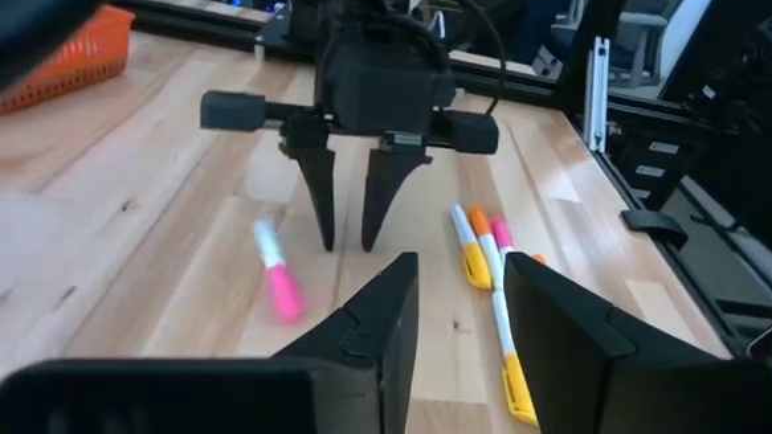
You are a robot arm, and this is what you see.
Operator: Which vertical adjustment, up or down in the camera picture, aims the jaws straight at the pink-capped marker at <289, 302>?
Robot: Down.
Operator: Which vertical adjustment, up or down in the camera picture, aims the jaws straight at the orange bin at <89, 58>?
Robot: Up.
Operator: How far does the camera sit from the pink-capped marker at <289, 302>? [centimeters]
Robot: Roughly 24.7 cm.
Operator: Is the pink-capped marker at <289, 302> positioned to the left or right of the gripper in this frame?
Robot: Left.
Operator: Can you tell how far the orange bin is from the camera? [centimeters]
Robot: Roughly 38.7 cm.
Operator: Does reaching the orange bin mean moving the hand left or right?
Robot: Left.
